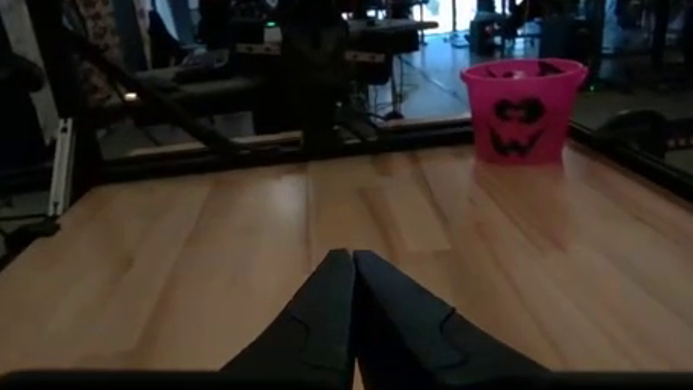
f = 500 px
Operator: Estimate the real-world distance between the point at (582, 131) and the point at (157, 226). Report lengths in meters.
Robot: ~0.577 m
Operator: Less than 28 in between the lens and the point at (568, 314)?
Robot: yes
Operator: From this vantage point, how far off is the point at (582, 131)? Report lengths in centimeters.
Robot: ~70.4 cm
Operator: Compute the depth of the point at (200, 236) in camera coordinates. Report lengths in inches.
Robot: ~21.2 in
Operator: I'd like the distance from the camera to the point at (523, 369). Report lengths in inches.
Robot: ~2.4 in
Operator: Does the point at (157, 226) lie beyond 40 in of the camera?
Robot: no
